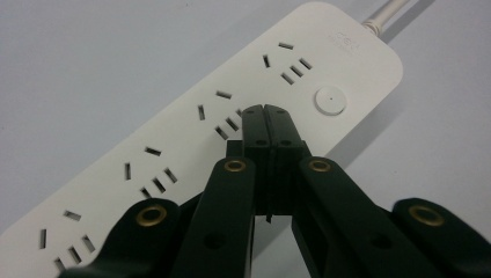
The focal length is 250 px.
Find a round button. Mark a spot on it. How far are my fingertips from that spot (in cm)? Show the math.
Where the fingertips would meet: at (256, 128), depth ≈ 10.8 cm
Round button: at (330, 101), depth ≈ 11.9 cm
Forward = object depth - fingertip depth = 11.9 - 10.8 = 1.1 cm
Right of the fingertips ≈ 3.6 cm
Down from the fingertips ≈ -1.3 cm
Straight-line distance = √(forward² + right² + down²) = √(1.1² + 3.6² + (-1.3)²) = 4.0 cm
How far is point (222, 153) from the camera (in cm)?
11.4
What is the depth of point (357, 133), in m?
0.147
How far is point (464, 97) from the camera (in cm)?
15.2
